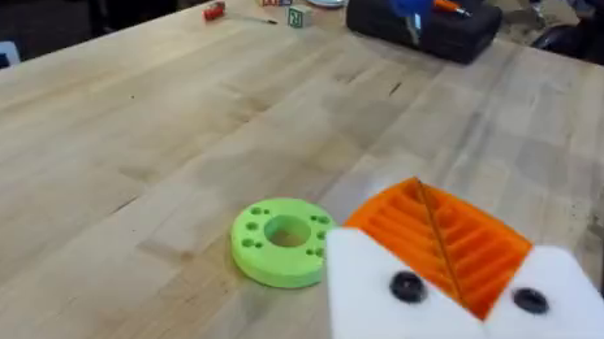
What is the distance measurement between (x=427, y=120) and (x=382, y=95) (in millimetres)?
78

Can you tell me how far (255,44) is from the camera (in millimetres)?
744

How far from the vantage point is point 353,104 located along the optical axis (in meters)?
0.616

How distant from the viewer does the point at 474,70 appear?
2.466ft

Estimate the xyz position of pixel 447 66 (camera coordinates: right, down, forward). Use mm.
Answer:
(231, -163, 754)

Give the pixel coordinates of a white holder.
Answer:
[365, 311]

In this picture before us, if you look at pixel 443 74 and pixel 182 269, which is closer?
pixel 182 269

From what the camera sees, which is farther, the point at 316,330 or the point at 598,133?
the point at 598,133

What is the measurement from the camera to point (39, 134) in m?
0.490

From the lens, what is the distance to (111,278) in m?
0.350

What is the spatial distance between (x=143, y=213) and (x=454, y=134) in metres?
0.375

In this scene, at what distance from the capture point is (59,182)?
0.432 meters

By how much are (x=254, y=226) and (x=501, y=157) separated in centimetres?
31.9

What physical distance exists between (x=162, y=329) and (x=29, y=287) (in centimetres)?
10.3

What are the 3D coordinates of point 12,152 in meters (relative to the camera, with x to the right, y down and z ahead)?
(-0.282, -0.016, 0.461)

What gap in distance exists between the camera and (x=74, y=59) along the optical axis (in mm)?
638

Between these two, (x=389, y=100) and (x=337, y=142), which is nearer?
(x=337, y=142)

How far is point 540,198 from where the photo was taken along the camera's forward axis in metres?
0.490
